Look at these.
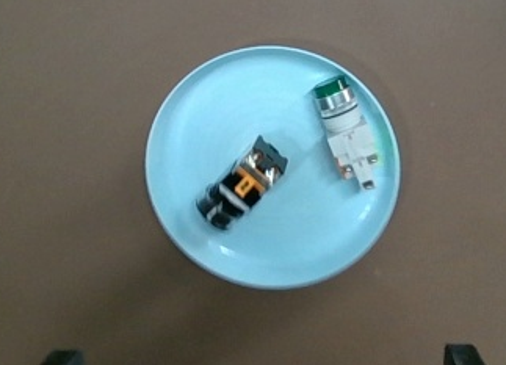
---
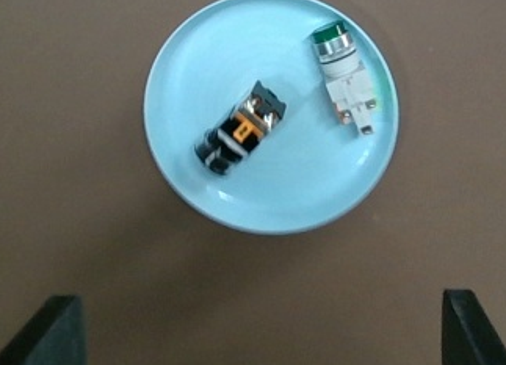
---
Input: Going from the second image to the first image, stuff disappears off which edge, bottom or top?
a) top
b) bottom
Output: b)
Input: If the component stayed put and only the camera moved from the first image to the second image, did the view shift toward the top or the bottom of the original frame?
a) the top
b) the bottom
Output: b)
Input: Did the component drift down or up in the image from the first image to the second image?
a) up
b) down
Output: a)
